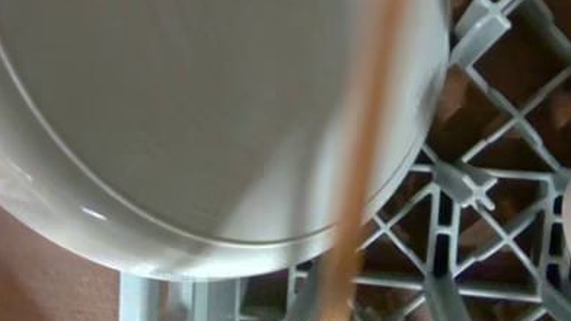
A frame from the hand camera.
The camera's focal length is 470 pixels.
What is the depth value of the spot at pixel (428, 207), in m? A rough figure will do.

0.22 m.

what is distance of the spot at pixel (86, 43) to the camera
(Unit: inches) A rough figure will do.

4 in.

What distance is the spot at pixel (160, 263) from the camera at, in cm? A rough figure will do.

12 cm.

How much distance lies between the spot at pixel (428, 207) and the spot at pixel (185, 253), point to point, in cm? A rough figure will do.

14 cm.

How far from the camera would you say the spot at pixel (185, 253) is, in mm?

123 mm.

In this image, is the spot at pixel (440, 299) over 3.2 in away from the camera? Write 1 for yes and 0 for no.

1

